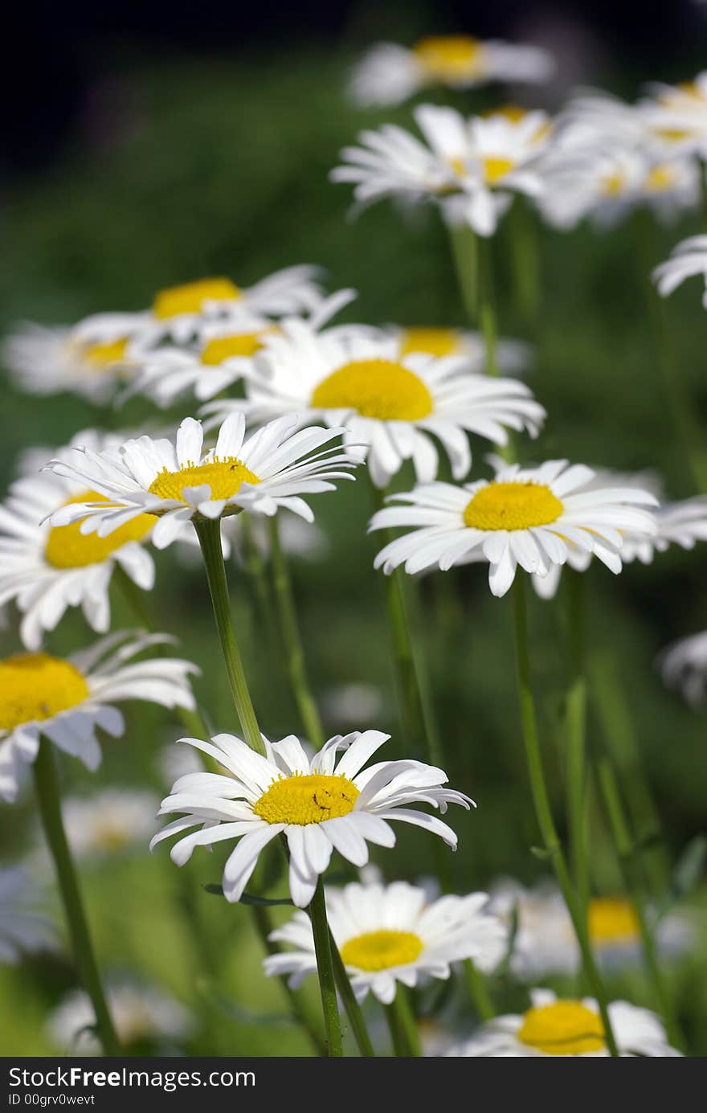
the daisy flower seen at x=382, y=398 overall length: 6.4 centimeters.
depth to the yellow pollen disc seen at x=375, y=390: 37.2 centimeters.
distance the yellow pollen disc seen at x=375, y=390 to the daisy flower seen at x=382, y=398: 0.2 centimeters.
